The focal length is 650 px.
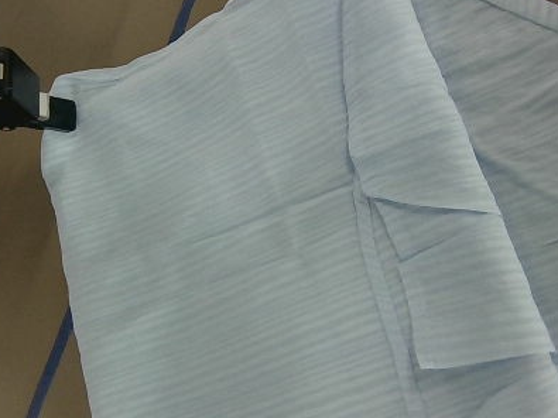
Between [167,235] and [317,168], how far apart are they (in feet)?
0.339

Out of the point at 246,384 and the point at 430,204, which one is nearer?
the point at 430,204

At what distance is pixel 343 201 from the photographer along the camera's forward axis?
364 mm

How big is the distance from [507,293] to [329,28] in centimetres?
17.7

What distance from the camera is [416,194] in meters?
0.346

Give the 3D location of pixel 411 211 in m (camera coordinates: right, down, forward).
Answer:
(0.069, 0.001, 0.347)

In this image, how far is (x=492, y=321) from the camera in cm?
32.2

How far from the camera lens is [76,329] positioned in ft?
1.356

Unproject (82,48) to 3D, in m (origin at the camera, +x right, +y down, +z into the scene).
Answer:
(-0.144, -0.118, 0.466)

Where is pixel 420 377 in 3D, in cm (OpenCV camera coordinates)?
(6.9, 8.2, 33.2)

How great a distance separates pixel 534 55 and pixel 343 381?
192 millimetres

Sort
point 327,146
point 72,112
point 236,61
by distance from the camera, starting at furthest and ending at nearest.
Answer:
point 72,112 > point 236,61 > point 327,146

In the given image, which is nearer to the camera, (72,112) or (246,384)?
(246,384)

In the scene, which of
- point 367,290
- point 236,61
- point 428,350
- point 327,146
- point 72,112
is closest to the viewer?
point 428,350

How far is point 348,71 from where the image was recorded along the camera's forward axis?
37.4 centimetres

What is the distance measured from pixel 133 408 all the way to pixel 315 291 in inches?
5.20

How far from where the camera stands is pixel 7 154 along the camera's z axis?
47.5 centimetres

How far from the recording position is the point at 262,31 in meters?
0.403

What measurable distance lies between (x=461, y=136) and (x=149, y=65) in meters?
0.213

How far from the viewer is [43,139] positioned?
45.3 centimetres

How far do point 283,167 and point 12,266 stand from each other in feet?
0.701

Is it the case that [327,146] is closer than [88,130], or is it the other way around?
[327,146]

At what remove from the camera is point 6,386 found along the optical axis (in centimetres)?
43.5
